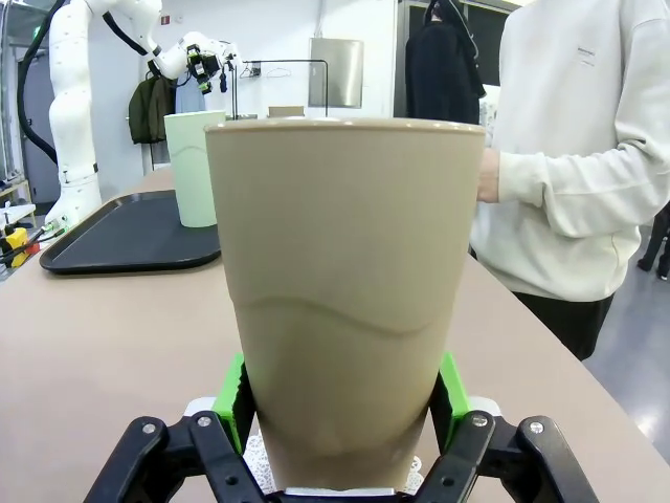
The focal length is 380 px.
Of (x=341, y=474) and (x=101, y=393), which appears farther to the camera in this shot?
(x=101, y=393)

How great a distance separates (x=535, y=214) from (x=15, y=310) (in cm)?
67.2

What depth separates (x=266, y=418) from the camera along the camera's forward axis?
0.377 ft

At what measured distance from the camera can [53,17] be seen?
595mm

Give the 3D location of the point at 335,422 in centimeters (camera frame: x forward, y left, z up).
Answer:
(10.2, 0.1, -4.6)

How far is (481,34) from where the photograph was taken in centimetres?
376.9

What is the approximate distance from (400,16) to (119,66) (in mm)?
3255

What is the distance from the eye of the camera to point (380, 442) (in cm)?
11.0

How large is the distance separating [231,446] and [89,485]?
0.474ft

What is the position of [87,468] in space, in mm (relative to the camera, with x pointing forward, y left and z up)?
(156, 141, -115)

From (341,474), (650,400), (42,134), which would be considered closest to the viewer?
(341,474)

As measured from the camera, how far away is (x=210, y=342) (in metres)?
0.277

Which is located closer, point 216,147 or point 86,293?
point 216,147

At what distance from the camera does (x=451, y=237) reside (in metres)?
0.082

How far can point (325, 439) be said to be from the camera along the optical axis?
10.7 centimetres

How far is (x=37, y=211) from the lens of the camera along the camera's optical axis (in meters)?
3.736

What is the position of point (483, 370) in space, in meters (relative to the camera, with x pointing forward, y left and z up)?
(0.250, -0.103, -0.077)

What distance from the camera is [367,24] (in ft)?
12.152

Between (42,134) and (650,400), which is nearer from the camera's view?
(650,400)

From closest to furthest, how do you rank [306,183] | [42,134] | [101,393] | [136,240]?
[306,183], [101,393], [136,240], [42,134]

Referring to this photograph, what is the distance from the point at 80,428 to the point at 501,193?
0.522m

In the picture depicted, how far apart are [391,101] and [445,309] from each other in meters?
4.458

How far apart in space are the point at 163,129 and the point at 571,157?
153.56 inches
